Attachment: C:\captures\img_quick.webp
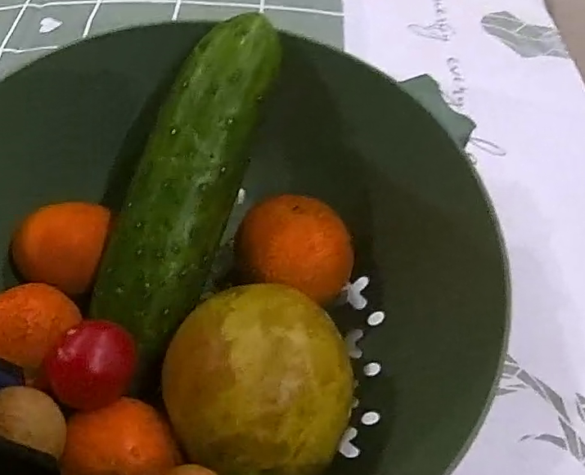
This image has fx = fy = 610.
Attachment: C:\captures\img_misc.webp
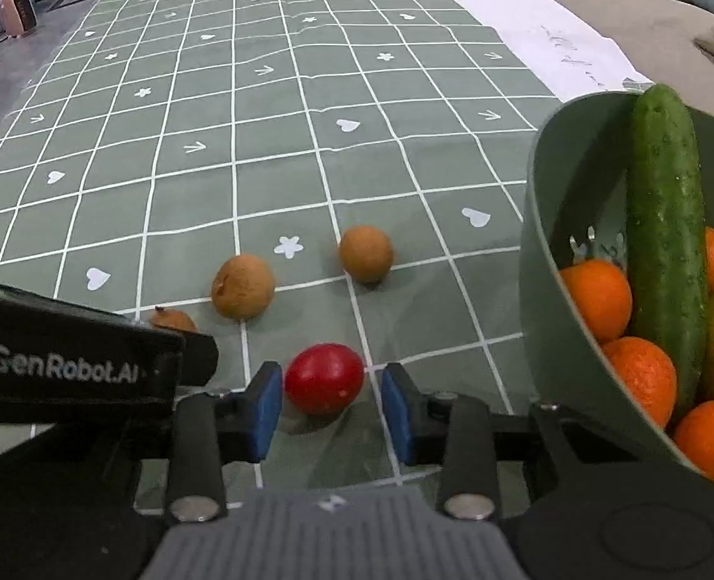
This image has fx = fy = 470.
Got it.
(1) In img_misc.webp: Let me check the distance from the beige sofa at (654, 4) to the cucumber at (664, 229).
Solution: 66.7 centimeters
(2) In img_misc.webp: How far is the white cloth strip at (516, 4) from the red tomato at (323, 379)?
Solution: 51.3 centimeters
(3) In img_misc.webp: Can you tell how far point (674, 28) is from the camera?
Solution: 46.0 centimeters
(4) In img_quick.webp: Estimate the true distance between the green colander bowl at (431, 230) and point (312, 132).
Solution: 6.2 centimeters
